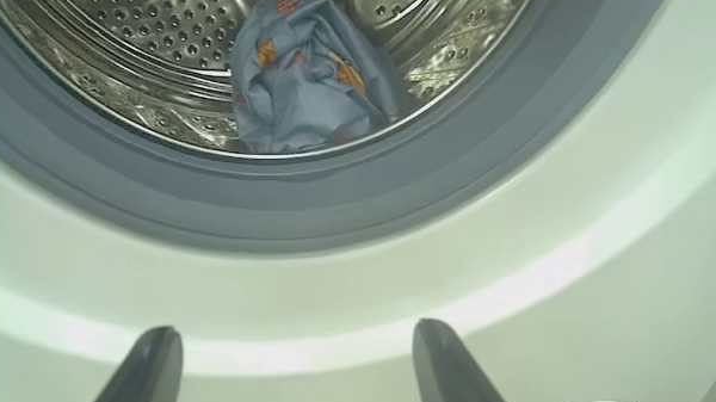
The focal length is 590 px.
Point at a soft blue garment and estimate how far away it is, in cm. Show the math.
Location: (318, 85)
Edge pixels: (233, 86), (382, 51)
Apparent size = √((382 - 233)² + (86 - 51)²) = 153 px
Actual size ≈ 10.0 cm
Distance from the camera = focal length · actual size / apparent size = 590 · 10.0 / 153 = 38.6 cm
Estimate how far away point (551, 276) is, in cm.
32.1
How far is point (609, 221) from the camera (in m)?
0.30
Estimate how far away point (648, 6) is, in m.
0.24
